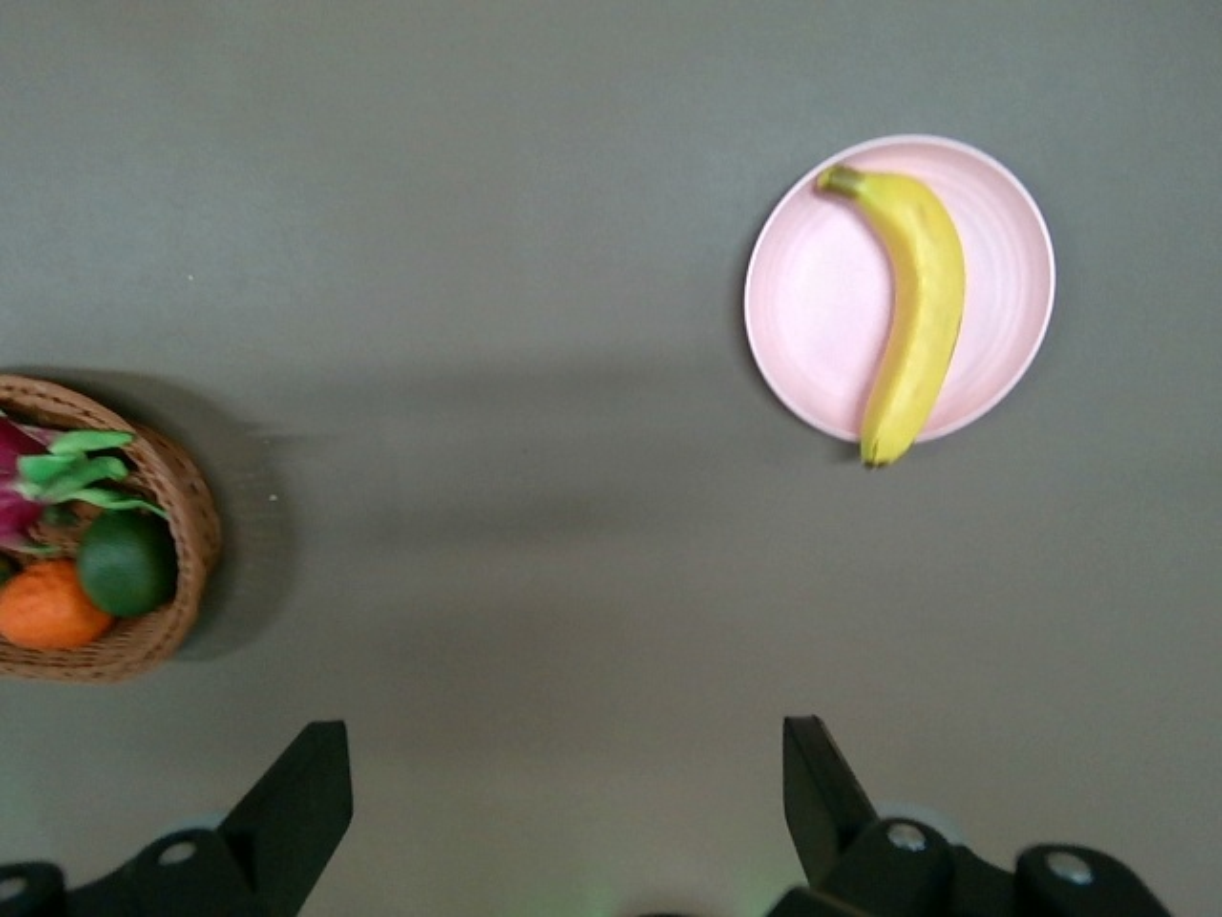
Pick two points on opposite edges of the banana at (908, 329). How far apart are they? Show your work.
True span ≈ 15.9 cm
Opposite edges: (882, 172), (924, 423)
Apparent span = √((924 - 882)² + (423 - 172)²) = 254 px
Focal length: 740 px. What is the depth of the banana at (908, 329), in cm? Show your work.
Distance from the camera = focal length × true span / apparent span = 740 × 15.9 / 254 = 46.3 cm
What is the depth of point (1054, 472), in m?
0.52
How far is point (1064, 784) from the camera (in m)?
0.58
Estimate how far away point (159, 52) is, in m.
0.51
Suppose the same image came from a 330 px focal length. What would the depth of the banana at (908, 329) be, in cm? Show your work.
Distance from the camera = focal length × true span / apparent span = 330 × 15.9 / 254 = 20.7 cm
